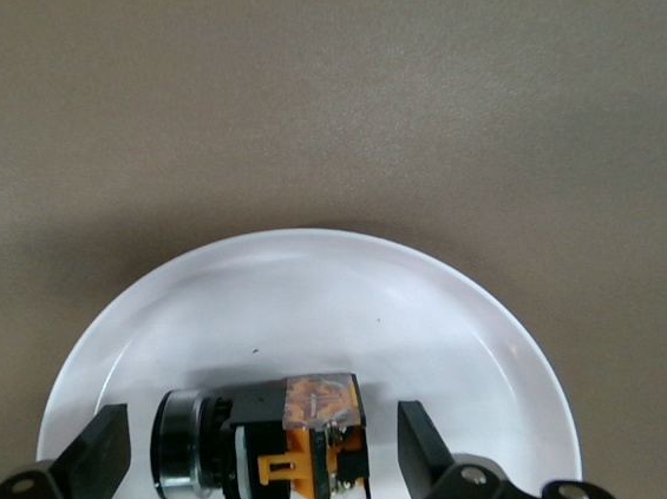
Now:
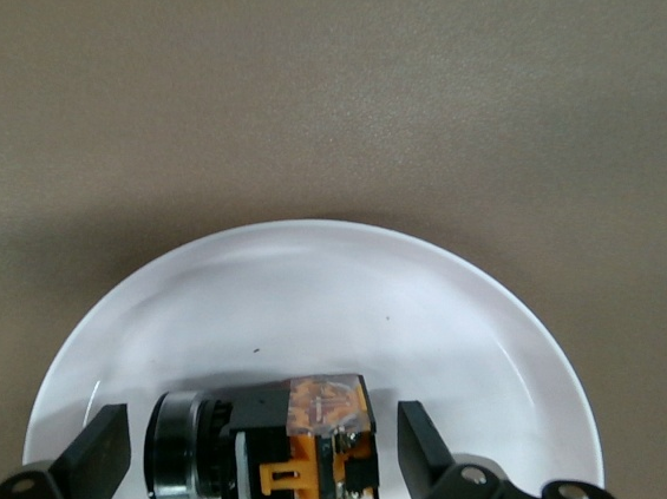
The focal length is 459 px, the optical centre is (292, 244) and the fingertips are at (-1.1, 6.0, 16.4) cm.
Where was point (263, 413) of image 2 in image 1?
[261, 409]
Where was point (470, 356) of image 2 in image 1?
[457, 356]
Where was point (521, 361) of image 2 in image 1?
[505, 361]
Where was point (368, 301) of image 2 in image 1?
[361, 304]
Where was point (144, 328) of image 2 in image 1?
[150, 330]
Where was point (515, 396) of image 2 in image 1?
[500, 394]
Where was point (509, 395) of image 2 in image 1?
[494, 393]
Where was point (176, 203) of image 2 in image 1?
[179, 213]
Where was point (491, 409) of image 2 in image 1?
[477, 406]
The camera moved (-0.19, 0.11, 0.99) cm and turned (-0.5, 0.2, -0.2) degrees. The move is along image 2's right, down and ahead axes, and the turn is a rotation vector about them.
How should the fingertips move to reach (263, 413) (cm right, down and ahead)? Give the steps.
In image 1: (261, 409)
Lens distortion: small
Without the rotation = (261, 409) rotated by (0.5, -0.2, 0.2) degrees = (259, 404)
Disparity in y = 404 - 413 = -9 px, too small to triangulate
Depth: about 13.4 cm
Right of the camera = (x - centre x) * depth / focal length = (263 - 292) * 13.4 / 459 = -0.8 cm
Down from the camera = (y - centre y) * depth / focal length = (413 - 244) * 13.4 / 459 = 4.9 cm
Offset = (right, down, depth) - fingertips = (-0.8, 4.9, 13.4) - (-1.1, 6.0, 16.4) = (0.3, -1.1, -3.0) cm
Is that point where the fingertips would close? maybe
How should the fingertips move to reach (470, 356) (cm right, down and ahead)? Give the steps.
In image 1: (457, 356)
Lens distortion: small
Without the rotation = (457, 356) rotated by (0.5, -0.2, 0.2) degrees = (454, 352)
Disparity in x = 454 - 470 = -16 px
Pixels from centre = 454 - 292 = 162 px
Depth = (focal length * move right - pixels from centre * move ahead) / disparity = (459 * (-0.19) - 162 * 0.99) / (-16) = (-87.21 - 160.38) / (-16) = -247.59 / (-16) = 15.5 cm
Right of the camera = (x - centre x) * depth / focal length = (470 - 292) * 15.5 / 459 = 6.0 cm
Down from the camera = (y - centre y) * depth / focal length = (356 - 244) * 15.5 / 459 = 3.8 cm
Offset = (right, down, depth) - fingertips = (6.0, 3.8, 15.5) - (-1.1, 6.0, 16.4) = (7.1, -2.2, -0.9) cm
Is that point where the fingertips would close? no
